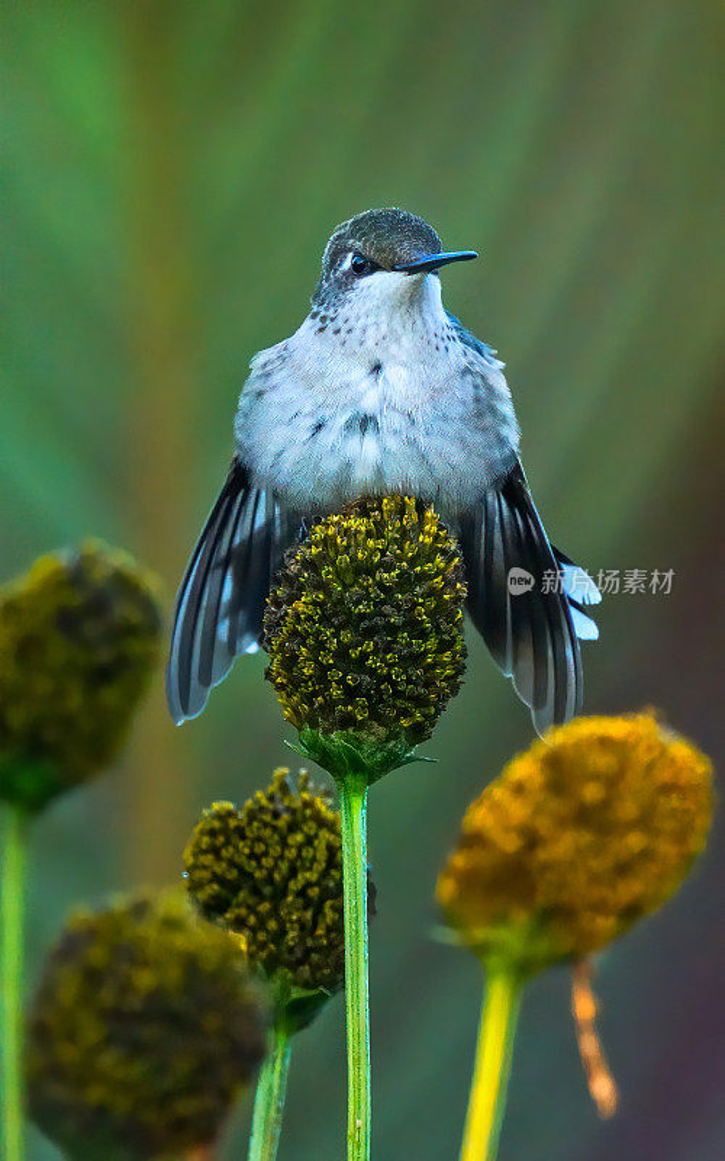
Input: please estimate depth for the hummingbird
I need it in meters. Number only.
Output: 0.315
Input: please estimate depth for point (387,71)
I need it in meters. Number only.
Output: 0.393
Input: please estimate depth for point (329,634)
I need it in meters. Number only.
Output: 0.238
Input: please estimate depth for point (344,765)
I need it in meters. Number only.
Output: 0.239
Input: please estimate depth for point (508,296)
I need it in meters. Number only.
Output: 0.393
